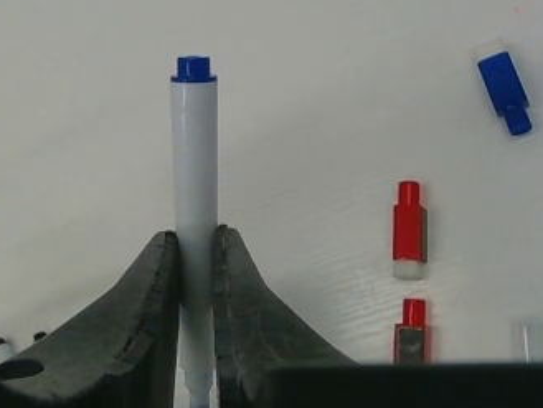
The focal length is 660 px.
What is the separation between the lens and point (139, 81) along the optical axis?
0.358 meters

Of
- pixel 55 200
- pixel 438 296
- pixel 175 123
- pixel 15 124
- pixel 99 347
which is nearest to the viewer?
pixel 99 347

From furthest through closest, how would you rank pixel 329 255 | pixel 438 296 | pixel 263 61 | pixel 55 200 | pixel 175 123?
pixel 55 200
pixel 263 61
pixel 329 255
pixel 438 296
pixel 175 123

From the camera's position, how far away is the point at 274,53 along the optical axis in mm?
324

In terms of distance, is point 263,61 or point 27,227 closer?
point 263,61

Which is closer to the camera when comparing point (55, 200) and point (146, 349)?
point (146, 349)

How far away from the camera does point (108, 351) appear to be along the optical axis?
0.269 feet

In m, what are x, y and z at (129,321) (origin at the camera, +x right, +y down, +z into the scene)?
(-0.020, 0.017, 0.093)

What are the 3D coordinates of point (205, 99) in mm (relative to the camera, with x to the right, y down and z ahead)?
(-14, -22, 137)

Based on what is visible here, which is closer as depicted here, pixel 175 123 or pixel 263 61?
pixel 175 123

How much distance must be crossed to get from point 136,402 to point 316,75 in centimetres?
25.4

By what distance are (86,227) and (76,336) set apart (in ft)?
0.921

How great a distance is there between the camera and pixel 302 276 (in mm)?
300

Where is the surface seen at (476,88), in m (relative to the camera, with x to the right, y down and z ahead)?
(0.086, -0.049, 0.280)

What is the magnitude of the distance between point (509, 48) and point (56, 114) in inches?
9.88

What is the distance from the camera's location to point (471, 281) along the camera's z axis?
27.0 centimetres

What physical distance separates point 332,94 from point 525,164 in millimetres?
90

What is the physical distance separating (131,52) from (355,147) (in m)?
0.148

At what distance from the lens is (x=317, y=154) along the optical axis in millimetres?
306

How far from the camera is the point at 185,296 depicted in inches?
5.83

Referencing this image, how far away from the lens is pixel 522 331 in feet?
0.849

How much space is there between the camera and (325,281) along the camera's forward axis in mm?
295

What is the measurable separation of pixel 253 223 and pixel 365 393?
0.920 feet
